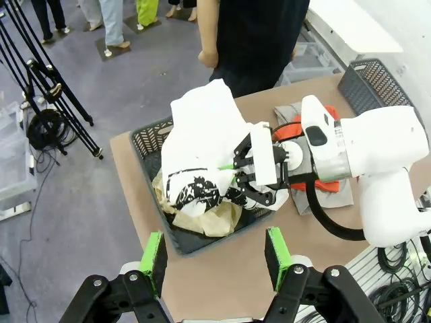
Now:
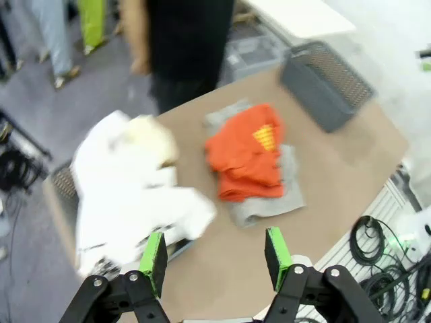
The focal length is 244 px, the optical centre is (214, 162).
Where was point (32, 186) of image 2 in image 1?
[68, 147]
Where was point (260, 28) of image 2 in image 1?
[309, 35]
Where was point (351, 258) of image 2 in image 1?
[377, 263]
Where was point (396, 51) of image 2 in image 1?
out of view
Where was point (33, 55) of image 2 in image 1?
[82, 24]
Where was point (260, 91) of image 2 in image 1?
[324, 95]
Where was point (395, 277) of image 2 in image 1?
[409, 289]
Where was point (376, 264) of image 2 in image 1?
[396, 274]
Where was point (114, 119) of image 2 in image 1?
[210, 92]
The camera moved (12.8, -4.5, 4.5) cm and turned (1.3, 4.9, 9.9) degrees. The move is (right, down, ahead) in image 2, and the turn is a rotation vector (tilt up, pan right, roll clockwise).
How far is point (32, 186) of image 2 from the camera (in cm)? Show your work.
Match in image 1: (68, 147)
Lens distortion: too large to triangulate
Depth by eye ≈ 140.2 cm
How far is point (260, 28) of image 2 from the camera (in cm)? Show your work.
Match in image 1: (309, 35)
Lens distortion: too large to triangulate
Depth by eye ≈ 242.9 cm
